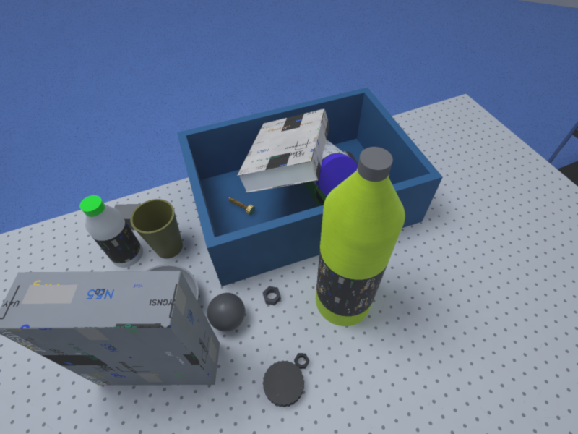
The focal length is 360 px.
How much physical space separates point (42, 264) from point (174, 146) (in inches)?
53.33

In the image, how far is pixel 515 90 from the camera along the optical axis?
6.993 feet

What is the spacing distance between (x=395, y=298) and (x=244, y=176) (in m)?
0.31

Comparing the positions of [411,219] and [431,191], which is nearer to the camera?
[431,191]

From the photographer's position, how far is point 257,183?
555mm

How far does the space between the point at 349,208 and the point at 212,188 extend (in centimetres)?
42.5

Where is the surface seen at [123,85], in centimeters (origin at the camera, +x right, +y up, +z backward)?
(-101.8, 80.9, -223.9)

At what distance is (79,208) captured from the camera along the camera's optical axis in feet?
5.45

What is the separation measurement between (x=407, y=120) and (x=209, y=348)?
66.1 centimetres

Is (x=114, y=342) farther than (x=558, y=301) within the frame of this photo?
No

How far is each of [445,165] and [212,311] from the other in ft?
1.81

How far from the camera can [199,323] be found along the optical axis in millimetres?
429

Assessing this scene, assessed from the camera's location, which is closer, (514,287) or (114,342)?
(114,342)

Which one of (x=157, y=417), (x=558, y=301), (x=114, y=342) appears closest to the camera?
(x=114, y=342)

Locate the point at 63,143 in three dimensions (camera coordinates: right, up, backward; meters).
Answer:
(-1.200, 0.390, -1.931)

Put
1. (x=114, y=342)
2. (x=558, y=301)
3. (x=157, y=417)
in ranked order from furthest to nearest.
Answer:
(x=558, y=301) → (x=157, y=417) → (x=114, y=342)

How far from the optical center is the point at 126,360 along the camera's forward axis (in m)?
0.41

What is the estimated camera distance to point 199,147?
67.8 cm

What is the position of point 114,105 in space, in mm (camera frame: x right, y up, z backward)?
(-1020, 652, -2123)

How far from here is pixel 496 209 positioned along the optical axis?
0.69m

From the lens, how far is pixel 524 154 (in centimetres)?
77.1

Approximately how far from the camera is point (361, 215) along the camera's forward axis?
358 millimetres

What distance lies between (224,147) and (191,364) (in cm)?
40.9
